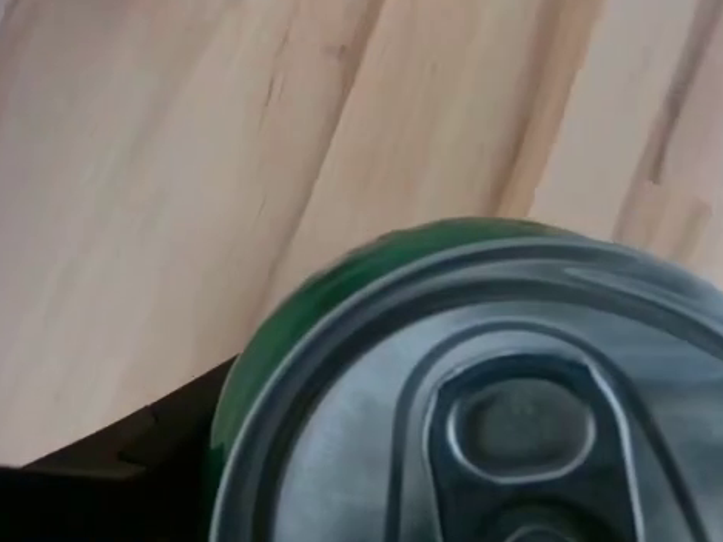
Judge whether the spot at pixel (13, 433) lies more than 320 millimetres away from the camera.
No
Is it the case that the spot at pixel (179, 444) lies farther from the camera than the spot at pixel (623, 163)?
No
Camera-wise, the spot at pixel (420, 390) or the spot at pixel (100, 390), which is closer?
The spot at pixel (420, 390)
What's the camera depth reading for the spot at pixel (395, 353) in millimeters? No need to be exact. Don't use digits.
Sixty-two millimetres
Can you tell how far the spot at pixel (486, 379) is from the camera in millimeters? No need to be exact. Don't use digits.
Sixty millimetres
